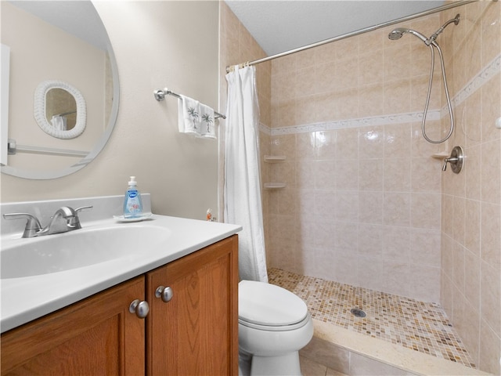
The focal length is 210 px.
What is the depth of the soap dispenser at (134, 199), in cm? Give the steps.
Opposite edges: (133, 176), (132, 217)
True size ≈ 17.0 cm
Size in pixels = sqrt((133 - 132)^2 + (217 - 176)^2) = 41 px
Depth = focal length * true size / size in pixels = 210 * 17.0 / 41 = 87.1 cm
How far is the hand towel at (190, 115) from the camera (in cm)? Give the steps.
Opposite edges: (188, 97), (188, 133)
True size ≈ 19.6 cm
Size in pixels = 133 - 97 = 36 px
Depth = focal length * true size / size in pixels = 210 * 19.6 / 36 = 114.3 cm
